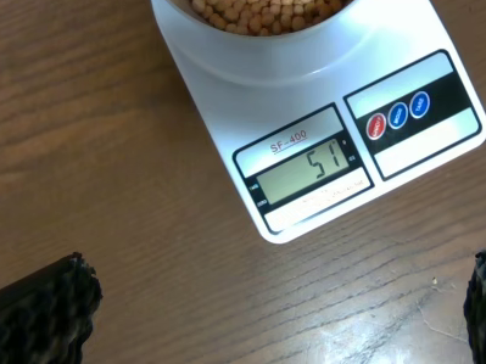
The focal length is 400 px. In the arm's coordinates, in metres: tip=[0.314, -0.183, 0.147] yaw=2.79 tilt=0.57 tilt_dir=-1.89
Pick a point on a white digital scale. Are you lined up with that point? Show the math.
White digital scale: at (331, 128)
Where the gripper would land: (287, 229)
Offset right in the image ~ 0.025 m
Offset up in the image ~ 0.059 m
Image right, in the arm's axes = (cos(yaw), sin(yaw)) = (cos(2.79), sin(2.79)) = (-0.939, 0.344)
Image up, in the arm's axes = (-sin(yaw), cos(yaw)) = (-0.344, -0.939)
Move = offset right * image right + offset up * image up = 0.025 * (-0.939, 0.344) + 0.059 * (-0.344, -0.939) = (-0.044, -0.047) m
New position = tip + move = (0.314, -0.183) + (-0.044, -0.047) = (0.270, -0.230) m
Distance to move = sqrt((-0.044)**2 + (-0.047)**2) = 0.064 m
Lined up (within 0.02 m)? 0.064 >= 0.02, so no
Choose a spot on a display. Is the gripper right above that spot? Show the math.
Display: at (320, 162)
Where the gripper would land: (287, 229)
Offset right in the image ~ 0.018 m
Offset up in the image ~ 0.040 m
Image right, in the arm's axes = (cos(yaw), sin(yaw)) = (cos(2.79), sin(2.79)) = (-0.939, 0.344)
Image up, in the arm's axes = (-sin(yaw), cos(yaw)) = (-0.344, -0.939)
Move = offset right * image right + offset up * image up = 0.018 * (-0.939, 0.344) + 0.040 * (-0.344, -0.939) = (-0.031, -0.031) m
New position = tip + move = (0.314, -0.183) + (-0.031, -0.031) = (0.283, -0.214) m
Distance to move = sqrt((-0.031)**2 + (-0.031)**2) = 0.044 m
Lined up (within 0.02 m)? 0.044 >= 0.02, so no
